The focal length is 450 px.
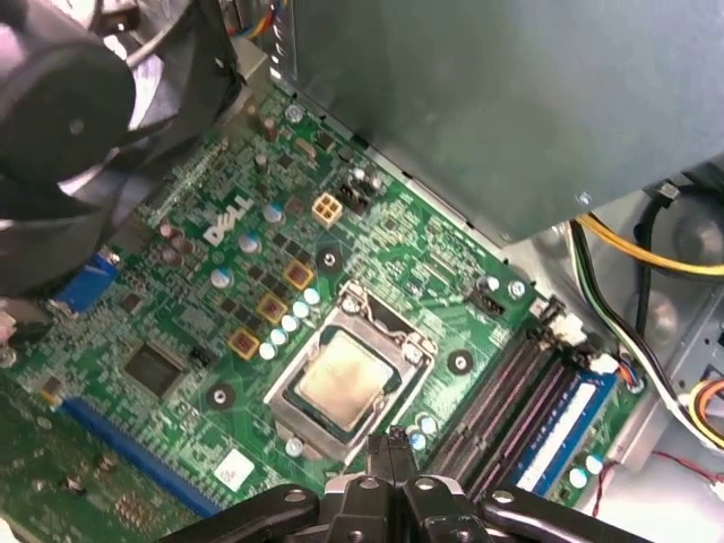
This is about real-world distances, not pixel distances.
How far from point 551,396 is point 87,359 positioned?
0.200 m

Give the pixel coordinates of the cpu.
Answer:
[345,378]

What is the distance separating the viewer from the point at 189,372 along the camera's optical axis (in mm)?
190

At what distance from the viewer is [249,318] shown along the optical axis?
0.640 ft

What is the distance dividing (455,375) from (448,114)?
112 millimetres

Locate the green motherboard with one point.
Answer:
(191,329)

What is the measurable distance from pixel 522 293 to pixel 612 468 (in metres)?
0.097

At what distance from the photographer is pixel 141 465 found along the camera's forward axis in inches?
6.78

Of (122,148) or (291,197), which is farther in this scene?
(291,197)

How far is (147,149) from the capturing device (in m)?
0.146

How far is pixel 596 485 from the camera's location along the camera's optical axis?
0.208 meters

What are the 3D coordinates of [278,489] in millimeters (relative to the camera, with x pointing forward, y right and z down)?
(103, -19, 49)

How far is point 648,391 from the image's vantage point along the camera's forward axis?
0.704 feet

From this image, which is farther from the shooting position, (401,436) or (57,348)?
(57,348)

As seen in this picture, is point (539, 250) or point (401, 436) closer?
point (401, 436)

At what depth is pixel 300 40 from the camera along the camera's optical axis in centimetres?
17.9

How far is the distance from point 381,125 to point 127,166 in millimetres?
104

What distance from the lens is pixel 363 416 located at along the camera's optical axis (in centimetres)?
19.1

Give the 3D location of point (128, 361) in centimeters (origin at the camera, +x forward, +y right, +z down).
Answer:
(18.8, -9.9, 3.6)
